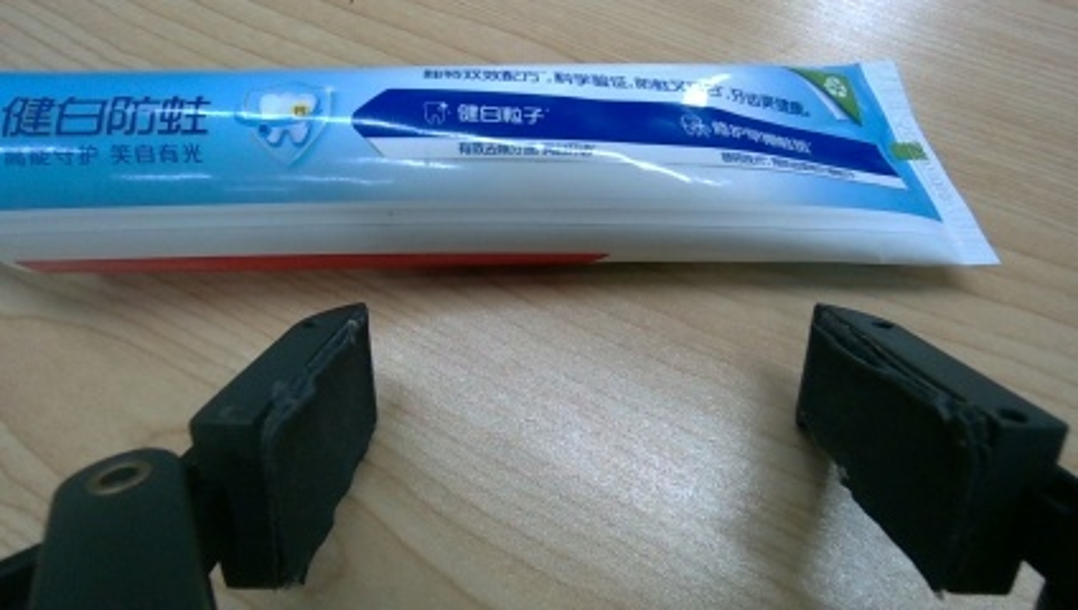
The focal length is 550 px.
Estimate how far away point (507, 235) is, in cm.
10.4
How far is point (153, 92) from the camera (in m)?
0.10
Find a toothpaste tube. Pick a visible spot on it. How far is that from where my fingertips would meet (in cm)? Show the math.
Where the fingertips would meet: pixel (581, 336), depth: about 11.2 cm
Toothpaste tube: pixel (514, 163), depth: about 10.0 cm
Ahead = object depth - fingertip depth = 10.0 - 11.2 = -1.2 cm
Right of the fingertips: about -1.3 cm
Down from the fingertips: about -3.2 cm
Distance = sqrt(ahead^2 + right^2 + down^2) = sqrt((-1.2)^2 + (-1.3)^2 + (-3.2)^2) = 3.7 cm
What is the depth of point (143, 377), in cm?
10.9
